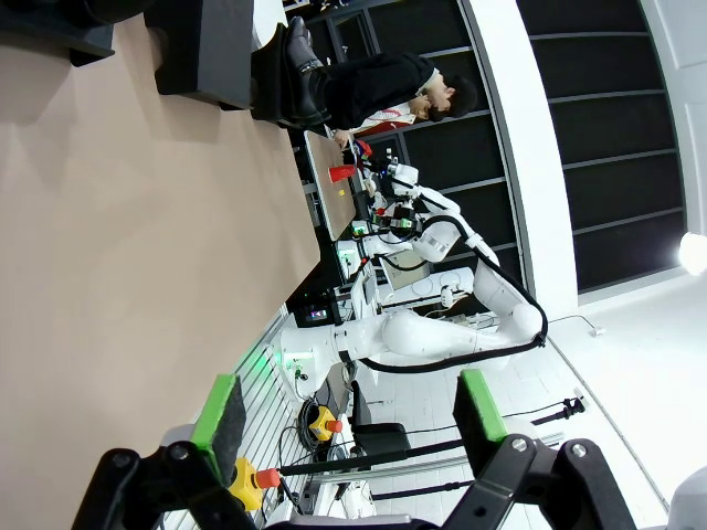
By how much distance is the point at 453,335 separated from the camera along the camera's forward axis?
39.71 inches

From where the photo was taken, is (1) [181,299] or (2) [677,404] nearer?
(1) [181,299]

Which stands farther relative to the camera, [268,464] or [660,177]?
[660,177]

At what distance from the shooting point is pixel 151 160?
0.445m

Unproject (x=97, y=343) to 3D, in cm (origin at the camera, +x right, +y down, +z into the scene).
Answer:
(-22.8, 6.5, 30.4)

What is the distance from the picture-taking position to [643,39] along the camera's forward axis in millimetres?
3333

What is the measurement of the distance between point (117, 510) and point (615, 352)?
4.227 m

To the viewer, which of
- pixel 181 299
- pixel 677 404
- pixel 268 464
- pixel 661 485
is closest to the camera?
pixel 181 299

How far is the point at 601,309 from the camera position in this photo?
4.128 meters

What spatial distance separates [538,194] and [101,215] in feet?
14.847

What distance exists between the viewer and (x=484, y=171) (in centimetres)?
438.7

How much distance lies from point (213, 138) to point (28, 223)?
1.436 feet

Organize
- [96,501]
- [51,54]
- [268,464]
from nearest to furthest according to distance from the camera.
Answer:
1. [96,501]
2. [51,54]
3. [268,464]

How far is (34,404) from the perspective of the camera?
0.217m

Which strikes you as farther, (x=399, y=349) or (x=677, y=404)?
(x=677, y=404)

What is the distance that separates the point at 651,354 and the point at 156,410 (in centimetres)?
408.3

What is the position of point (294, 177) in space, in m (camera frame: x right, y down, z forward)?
(-0.167, -0.268, 1.115)

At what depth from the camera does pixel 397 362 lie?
103.3cm

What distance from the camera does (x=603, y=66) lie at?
3558 millimetres

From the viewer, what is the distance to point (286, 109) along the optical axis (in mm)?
901

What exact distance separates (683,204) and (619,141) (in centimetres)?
128.5

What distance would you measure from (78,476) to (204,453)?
0.250 metres

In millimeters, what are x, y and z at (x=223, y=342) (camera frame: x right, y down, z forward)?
(-181, 101, 537)
